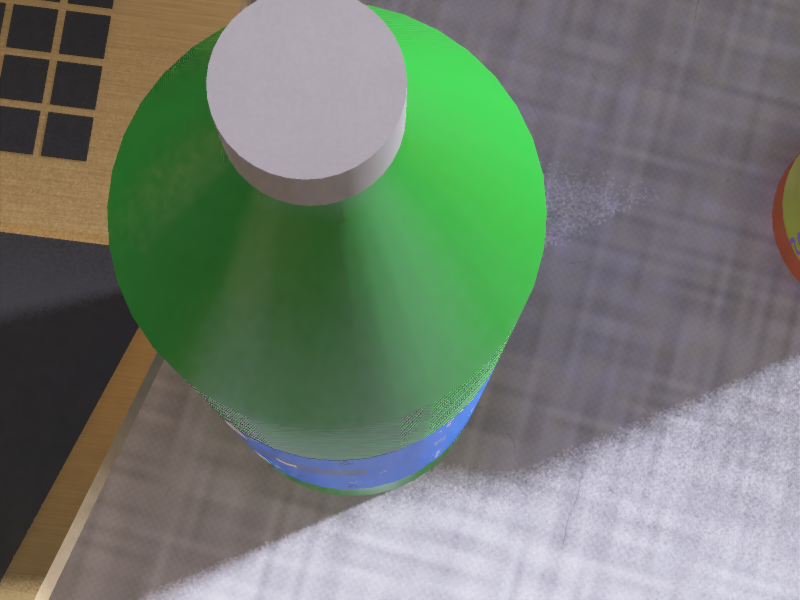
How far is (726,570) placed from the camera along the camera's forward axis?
521mm

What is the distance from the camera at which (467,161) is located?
0.891 feet

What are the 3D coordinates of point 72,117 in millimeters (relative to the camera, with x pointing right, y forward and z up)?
(-115, 535, 64)

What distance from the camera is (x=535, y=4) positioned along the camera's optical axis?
0.558m

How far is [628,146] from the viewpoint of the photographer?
54.8cm

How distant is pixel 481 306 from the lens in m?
0.287

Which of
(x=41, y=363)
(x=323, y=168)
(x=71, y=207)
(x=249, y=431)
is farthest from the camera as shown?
(x=71, y=207)

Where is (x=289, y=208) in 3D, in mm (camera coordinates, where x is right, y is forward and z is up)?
(-18, 242, 15)

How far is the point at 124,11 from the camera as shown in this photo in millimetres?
543

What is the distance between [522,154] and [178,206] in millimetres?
71

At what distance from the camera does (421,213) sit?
0.852 ft

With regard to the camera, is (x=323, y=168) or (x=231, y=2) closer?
(x=323, y=168)

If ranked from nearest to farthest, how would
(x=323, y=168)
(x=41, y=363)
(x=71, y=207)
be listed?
1. (x=323, y=168)
2. (x=41, y=363)
3. (x=71, y=207)

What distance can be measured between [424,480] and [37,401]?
160 millimetres

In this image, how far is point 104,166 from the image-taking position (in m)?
0.533

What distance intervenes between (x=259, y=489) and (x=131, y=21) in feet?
0.567

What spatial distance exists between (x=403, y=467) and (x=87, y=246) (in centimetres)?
14.8

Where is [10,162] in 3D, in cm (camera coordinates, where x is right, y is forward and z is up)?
(-13.7, 53.3, 4.8)

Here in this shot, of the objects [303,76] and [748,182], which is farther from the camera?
[748,182]

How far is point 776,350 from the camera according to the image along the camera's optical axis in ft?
1.754

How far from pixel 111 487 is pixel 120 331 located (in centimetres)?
8.8

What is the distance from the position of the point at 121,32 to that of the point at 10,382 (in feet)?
0.557

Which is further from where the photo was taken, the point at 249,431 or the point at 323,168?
the point at 249,431
